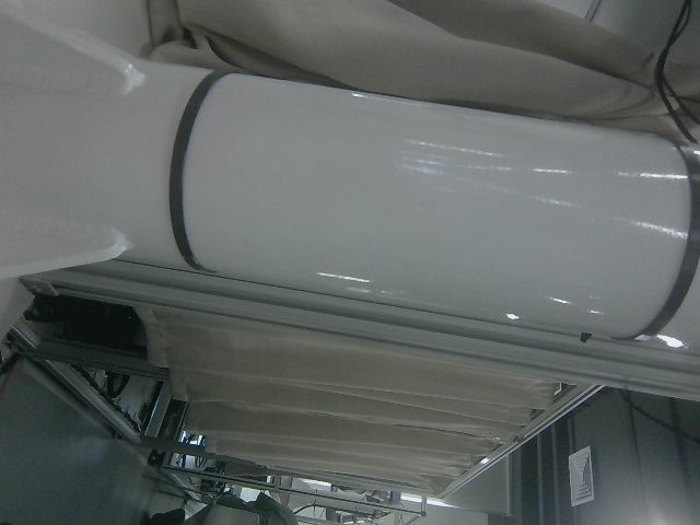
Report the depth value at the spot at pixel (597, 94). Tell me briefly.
Maybe 64.4 cm.
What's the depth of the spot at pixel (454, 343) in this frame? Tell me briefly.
It's about 43.4 cm away.
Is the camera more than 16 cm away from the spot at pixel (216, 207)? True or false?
True.
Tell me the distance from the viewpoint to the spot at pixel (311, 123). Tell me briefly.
Estimated at 25.9 cm.
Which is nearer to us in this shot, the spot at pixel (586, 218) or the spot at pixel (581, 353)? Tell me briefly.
The spot at pixel (586, 218) is in front.
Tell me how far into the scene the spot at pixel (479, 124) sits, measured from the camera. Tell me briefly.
Estimated at 26.7 cm.
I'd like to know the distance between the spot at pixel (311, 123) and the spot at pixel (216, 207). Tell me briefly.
roughly 6.5 cm
